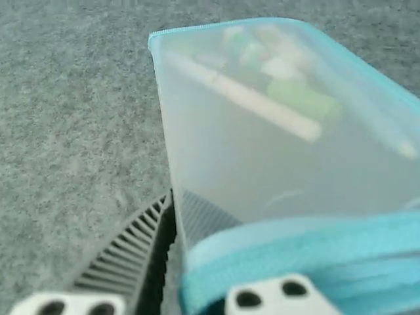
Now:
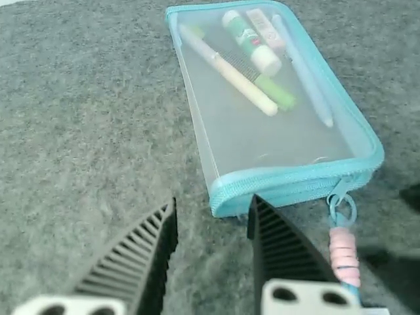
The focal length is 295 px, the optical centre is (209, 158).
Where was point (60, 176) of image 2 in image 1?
[71, 161]
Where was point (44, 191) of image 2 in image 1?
[55, 177]
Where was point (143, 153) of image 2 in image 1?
[158, 136]
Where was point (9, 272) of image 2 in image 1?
[22, 262]
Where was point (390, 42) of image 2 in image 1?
out of view
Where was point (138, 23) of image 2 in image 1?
out of view
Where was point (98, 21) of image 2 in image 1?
out of view
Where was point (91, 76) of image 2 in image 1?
[100, 47]
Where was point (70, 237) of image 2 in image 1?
[84, 228]
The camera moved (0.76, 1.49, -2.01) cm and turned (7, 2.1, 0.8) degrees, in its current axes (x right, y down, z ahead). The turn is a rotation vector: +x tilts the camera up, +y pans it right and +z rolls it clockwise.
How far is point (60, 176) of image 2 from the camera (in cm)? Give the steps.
Same point in image 1: (71, 161)
Lens distortion: small
With the camera's turn undone = (71, 161) rotated by (-7, -2.1, -0.8) degrees = (57, 200)
Disparity in y = 200 - 176 = 24 px
Pixels from centre = 200 - 158 = 42 px
Depth = (focal length * move down - pixels from centre * move ahead) / disparity = (295 * 1.49 - 42 * (-2.01)) / 24 = (439.55 - (-84.42)) / 24 = 523.97 / 24 = 21.8 cm
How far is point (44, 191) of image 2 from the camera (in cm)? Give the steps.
Same point in image 1: (55, 177)
Lens distortion: small
With the camera's turn undone = (55, 177) rotated by (-7, -2.1, -0.8) degrees = (39, 217)
Disparity in y = 217 - 191 = 26 px
Pixels from centre = 217 - 158 = 59 px
Depth = (focal length * move down - pixels from centre * move ahead) / disparity = (295 * 1.49 - 59 * (-2.01)) / 26 = (439.55 - (-118.59)) / 26 = 558.14 / 26 = 21.5 cm
